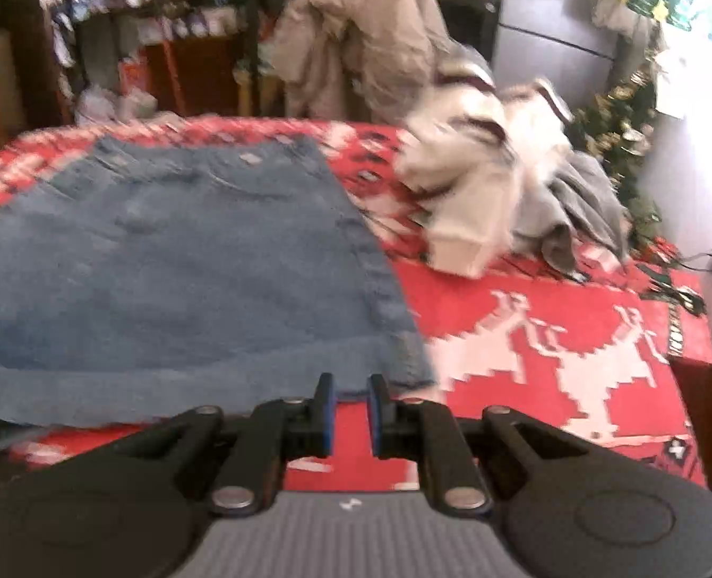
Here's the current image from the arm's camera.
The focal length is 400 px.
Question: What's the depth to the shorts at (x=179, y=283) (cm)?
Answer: It's 26.2 cm away.

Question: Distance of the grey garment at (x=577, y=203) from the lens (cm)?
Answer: Close to 35.4 cm.

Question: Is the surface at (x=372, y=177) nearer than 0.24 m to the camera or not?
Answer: no

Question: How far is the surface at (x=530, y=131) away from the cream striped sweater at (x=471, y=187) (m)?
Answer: Somewhere around 0.120 m.

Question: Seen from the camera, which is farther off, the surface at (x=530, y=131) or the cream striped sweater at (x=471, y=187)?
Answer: The surface at (x=530, y=131) is further away.

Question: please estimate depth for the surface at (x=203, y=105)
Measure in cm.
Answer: Somewhere near 168.3 cm.

